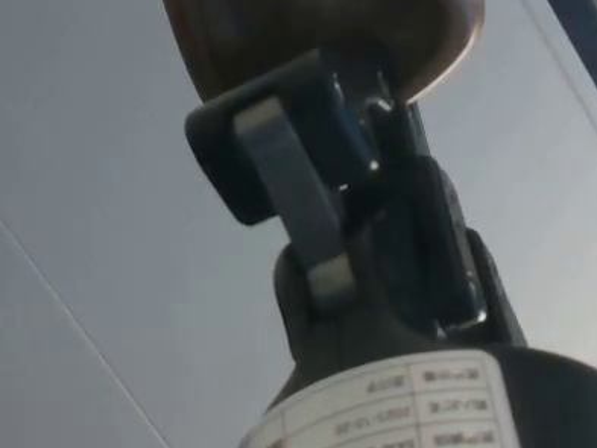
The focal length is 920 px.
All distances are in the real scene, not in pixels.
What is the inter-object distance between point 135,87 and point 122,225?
0.200 metres

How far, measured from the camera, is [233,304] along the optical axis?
1346 millimetres

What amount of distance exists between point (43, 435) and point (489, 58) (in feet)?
2.799

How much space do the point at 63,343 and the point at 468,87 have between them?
68.8cm

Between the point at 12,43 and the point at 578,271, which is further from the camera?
the point at 578,271

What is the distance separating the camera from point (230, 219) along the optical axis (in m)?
1.307

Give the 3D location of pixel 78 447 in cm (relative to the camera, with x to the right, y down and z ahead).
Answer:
(-33.6, 34.1, 140.0)

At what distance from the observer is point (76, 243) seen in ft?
4.301

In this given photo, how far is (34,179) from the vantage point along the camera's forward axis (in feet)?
4.206

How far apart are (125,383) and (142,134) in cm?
38.2

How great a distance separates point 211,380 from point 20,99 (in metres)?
0.495

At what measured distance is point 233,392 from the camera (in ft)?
4.552

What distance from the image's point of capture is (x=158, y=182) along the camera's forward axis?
4.224ft

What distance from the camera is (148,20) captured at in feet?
3.998

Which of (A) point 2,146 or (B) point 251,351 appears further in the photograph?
(B) point 251,351

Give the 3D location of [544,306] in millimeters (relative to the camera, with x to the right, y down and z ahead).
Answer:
(357, 119, 1373)

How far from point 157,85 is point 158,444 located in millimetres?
550

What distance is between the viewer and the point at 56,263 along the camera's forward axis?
1319 mm

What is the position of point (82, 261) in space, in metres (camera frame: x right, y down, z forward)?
(-0.312, 0.055, 1.320)

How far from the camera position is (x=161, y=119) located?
1260mm
